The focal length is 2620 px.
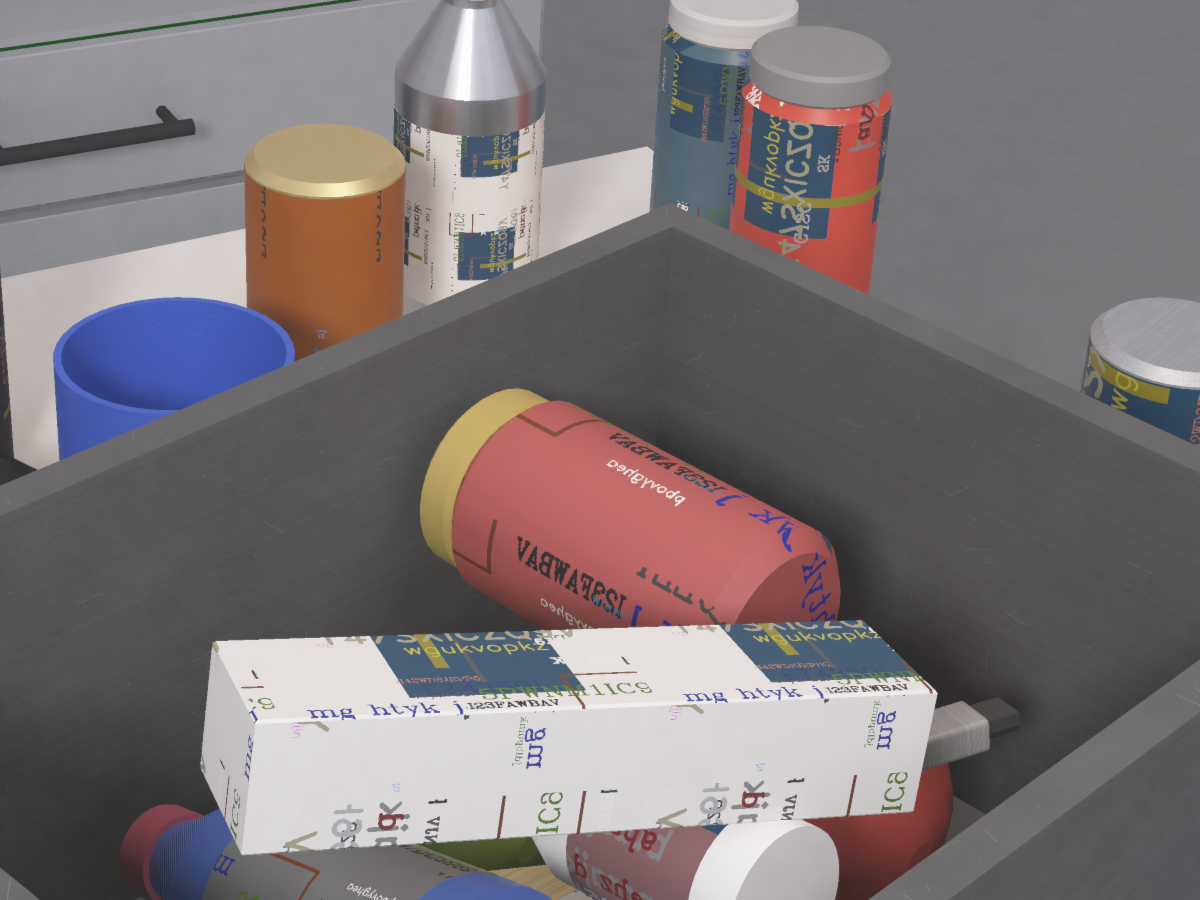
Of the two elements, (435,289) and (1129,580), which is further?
(435,289)

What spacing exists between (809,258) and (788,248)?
0.034 feet

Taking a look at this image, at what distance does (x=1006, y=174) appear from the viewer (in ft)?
9.58

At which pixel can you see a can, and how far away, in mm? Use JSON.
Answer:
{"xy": [325, 232], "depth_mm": 1060}

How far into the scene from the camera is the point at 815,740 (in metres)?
0.70

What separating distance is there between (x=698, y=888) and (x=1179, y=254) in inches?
85.53

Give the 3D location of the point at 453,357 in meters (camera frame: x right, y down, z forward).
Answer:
(-0.049, -0.031, 0.869)

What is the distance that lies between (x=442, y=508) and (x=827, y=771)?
0.20m

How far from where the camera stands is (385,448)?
86.2 cm

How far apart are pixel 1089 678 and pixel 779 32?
0.40 meters

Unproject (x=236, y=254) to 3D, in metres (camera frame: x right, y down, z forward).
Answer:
(-0.175, -0.094, 1.260)

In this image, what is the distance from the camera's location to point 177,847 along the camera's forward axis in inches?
30.12

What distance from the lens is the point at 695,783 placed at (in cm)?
69.6

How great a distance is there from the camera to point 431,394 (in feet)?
2.85

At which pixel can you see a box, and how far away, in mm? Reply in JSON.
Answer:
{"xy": [557, 732], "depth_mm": 674}

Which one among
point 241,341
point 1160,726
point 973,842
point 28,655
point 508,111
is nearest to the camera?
point 973,842

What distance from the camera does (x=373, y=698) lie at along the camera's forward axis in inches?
26.02

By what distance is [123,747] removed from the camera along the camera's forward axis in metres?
0.83

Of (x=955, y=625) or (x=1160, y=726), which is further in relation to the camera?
(x=955, y=625)
